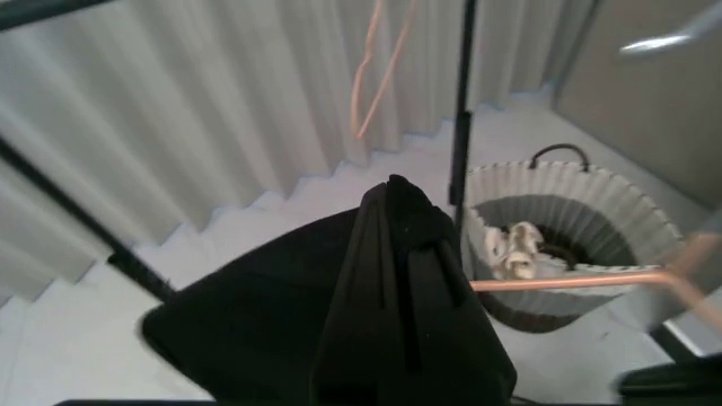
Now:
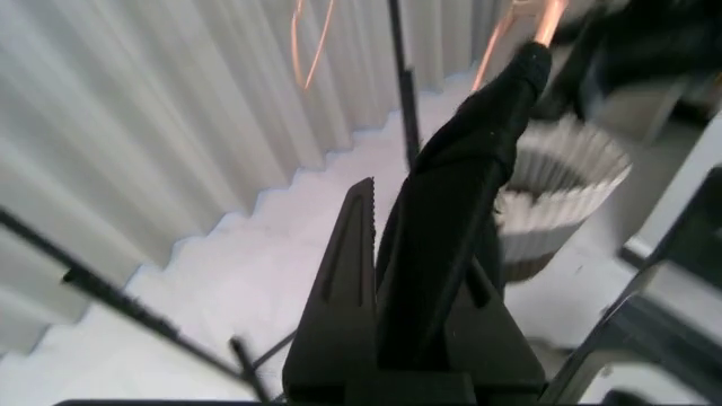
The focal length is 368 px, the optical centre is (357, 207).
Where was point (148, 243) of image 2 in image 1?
[190, 206]
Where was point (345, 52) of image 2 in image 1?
[413, 56]
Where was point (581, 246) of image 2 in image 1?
[613, 310]
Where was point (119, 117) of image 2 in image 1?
[183, 89]
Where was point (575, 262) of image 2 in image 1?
[603, 325]
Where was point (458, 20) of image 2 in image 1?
[540, 39]
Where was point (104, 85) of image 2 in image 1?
[175, 57]
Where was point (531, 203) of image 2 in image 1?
[567, 269]
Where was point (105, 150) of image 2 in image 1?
[166, 117]
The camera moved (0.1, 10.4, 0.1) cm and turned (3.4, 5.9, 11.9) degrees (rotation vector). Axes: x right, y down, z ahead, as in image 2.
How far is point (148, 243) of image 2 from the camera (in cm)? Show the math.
Match in image 1: (190, 206)
Lens distortion: small
Without the rotation = (190, 206) rotated by (-3.4, -5.9, -11.9) degrees = (147, 269)
Disparity in y = 269 - 243 = 26 px
Pixels from centre = 269 - 207 = 62 px
Depth = (focal length × move down - pixels from centre × move ahead) / disparity = (368 × 10.4 - 62 × 0.1) / 26 = (3827.2 - 6.2) / 26 = 3821 / 26 = 147.0 cm
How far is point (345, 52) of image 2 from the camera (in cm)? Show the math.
Match in image 1: (413, 56)
Lens distortion: small
Without the rotation = (413, 56) rotated by (-3.4, -5.9, -11.9) degrees = (345, 77)
Disparity in y = 77 - 52 = 25 px
Pixels from centre = 77 - 207 = -130 px
Depth = (focal length × move down - pixels from centre × move ahead) / disparity = (368 × 10.4 - (-130) × 0.1) / 25 = (3827.2 - (-13)) / 25 = 3840.2 / 25 = 153.6 cm
